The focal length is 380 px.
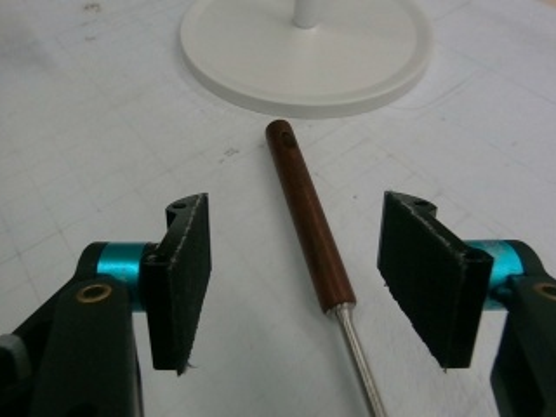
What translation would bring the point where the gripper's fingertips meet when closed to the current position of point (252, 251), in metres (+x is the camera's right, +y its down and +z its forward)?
(-0.016, 0.014, 0.086)

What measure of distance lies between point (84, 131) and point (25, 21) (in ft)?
0.578

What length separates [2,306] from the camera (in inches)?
7.06

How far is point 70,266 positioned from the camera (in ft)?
0.632

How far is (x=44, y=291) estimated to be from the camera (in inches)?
7.27

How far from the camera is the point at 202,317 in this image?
17.8 cm

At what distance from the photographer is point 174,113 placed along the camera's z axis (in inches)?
10.29

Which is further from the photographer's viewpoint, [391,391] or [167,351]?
[391,391]

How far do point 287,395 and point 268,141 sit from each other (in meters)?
0.145

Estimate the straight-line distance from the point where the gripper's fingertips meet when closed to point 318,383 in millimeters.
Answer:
84

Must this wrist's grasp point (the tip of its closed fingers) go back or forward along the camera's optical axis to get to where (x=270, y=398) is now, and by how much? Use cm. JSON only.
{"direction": "forward", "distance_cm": 4.5}

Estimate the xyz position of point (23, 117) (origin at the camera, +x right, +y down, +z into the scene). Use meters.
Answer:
(-0.183, -0.066, 0.259)

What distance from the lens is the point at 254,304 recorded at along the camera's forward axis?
182mm

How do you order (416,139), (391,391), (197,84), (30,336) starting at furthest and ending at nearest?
(197,84) → (416,139) → (391,391) → (30,336)

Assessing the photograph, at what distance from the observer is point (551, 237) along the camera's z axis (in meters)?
0.204

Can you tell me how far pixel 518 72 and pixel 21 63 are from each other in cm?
38.8

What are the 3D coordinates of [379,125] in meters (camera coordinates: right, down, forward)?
(0.067, -0.055, 0.253)

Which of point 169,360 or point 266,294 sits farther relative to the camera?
point 266,294

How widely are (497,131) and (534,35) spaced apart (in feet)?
0.411

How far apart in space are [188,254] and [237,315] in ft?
0.343

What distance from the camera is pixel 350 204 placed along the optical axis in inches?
8.52

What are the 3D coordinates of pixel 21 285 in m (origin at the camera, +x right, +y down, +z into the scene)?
(-0.132, 0.040, 0.186)

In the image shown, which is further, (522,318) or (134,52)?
(134,52)

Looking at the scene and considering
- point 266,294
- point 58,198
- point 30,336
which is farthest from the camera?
point 58,198

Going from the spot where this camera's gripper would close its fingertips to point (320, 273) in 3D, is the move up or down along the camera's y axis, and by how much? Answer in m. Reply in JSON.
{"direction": "down", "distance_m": 0.022}

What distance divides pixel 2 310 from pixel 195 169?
0.412 ft

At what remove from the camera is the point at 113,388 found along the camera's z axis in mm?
47
